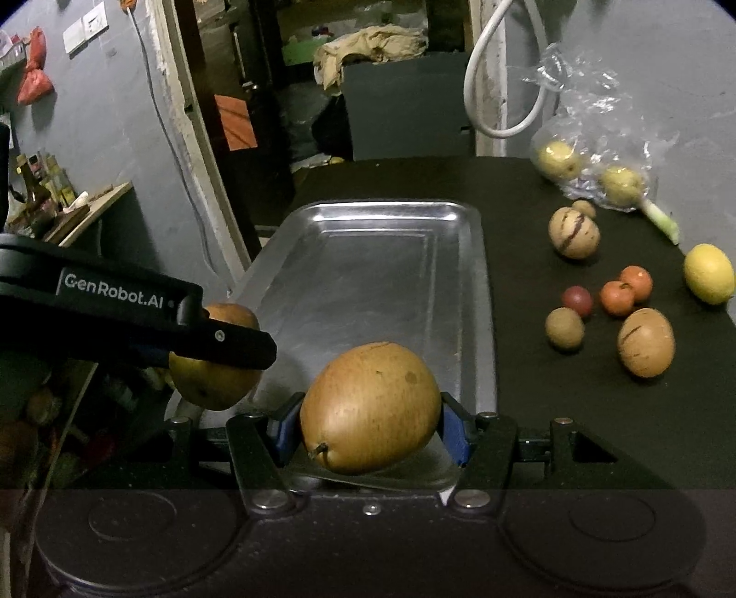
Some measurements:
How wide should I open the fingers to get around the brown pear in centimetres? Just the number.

5.2

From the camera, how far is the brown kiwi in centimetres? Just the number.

20.3

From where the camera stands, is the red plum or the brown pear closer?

brown pear

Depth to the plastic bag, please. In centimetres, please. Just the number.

33.0

